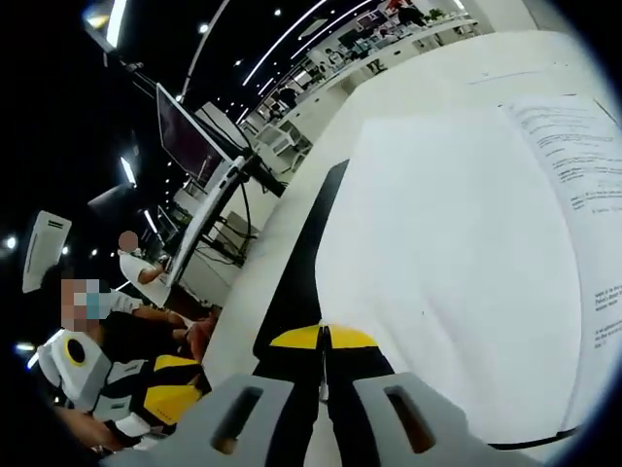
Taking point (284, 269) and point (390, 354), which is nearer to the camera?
point (390, 354)

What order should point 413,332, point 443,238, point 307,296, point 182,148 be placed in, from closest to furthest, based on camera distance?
point 413,332 < point 443,238 < point 307,296 < point 182,148

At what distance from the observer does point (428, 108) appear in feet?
0.82

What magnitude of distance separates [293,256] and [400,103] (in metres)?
0.36

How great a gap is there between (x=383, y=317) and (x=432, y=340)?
4.2cm

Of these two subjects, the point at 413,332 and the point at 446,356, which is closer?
the point at 446,356

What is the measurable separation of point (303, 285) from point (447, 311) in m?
0.15

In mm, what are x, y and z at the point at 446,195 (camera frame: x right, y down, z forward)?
(107, -36, 146)

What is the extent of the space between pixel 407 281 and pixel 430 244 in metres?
0.03

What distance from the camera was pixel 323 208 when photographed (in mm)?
292

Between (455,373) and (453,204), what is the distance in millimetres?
122

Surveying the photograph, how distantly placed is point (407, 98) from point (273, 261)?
0.41 m

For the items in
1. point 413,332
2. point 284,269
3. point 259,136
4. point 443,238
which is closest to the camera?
point 413,332

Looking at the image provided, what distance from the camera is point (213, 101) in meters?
3.60

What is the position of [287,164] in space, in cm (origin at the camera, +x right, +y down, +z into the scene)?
(-51.9, -117.9, 316.5)

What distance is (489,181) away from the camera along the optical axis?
0.383ft

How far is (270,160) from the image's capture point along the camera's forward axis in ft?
10.39

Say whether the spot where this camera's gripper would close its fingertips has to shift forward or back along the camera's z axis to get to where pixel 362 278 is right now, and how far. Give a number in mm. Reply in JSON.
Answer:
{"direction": "forward", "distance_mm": 39}

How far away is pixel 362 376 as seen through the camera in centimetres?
6.6

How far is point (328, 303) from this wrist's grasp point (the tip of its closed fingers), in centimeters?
4.5

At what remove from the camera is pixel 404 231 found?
0.526 ft

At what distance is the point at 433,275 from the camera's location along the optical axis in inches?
4.77

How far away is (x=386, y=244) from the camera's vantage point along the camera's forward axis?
16.8 centimetres

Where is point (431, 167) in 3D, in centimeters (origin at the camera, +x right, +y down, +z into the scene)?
(11.3, -7.0, 17.5)

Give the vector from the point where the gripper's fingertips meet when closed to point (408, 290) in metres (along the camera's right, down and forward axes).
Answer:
(0.058, -0.025, 0.005)

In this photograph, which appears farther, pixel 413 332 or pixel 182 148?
pixel 182 148

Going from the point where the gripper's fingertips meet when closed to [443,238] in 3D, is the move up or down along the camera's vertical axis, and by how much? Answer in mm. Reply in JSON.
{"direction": "up", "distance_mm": 61}
